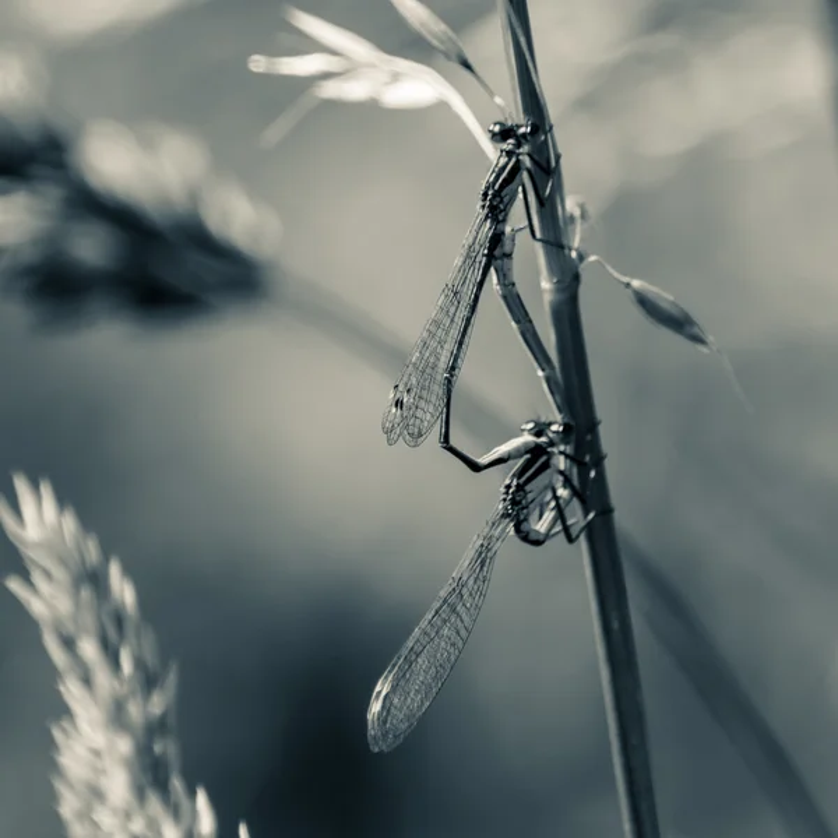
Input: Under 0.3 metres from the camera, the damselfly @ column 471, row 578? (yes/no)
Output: yes
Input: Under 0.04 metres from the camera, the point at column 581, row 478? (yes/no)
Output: no
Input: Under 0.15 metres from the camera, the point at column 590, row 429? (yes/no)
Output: yes
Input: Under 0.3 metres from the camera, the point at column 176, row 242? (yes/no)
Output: yes
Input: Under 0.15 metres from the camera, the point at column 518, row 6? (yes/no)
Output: yes
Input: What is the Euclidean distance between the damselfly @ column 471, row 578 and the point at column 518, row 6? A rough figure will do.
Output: 5 centimetres
